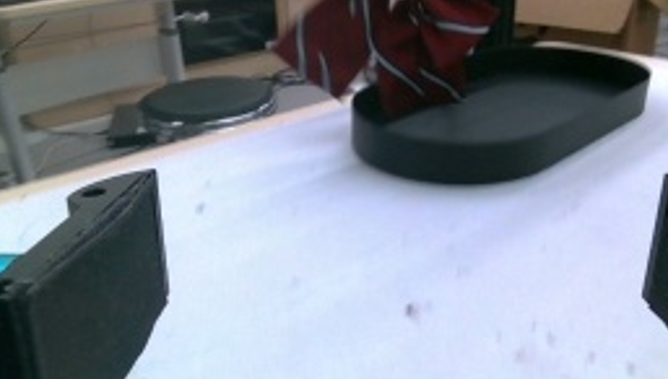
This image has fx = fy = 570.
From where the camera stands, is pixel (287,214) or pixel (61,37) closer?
Pixel (287,214).
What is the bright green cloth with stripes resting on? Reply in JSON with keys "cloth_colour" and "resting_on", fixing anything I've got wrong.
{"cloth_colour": "dark red with pale stripes, not bright green", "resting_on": "the black container with rounded ends"}
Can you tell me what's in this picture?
A dark red striped piece of fabric is at a black, round-ended tray on a white tabletop, with black gripper fingers at the sides and a cluttered room behind.
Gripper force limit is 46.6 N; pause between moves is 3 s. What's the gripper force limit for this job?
The gripper force limit is 46.6 N.
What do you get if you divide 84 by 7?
84 divided by 7 is 12.
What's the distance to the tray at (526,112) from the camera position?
Around 47.7 cm.
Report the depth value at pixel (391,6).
Around 41.6 cm.
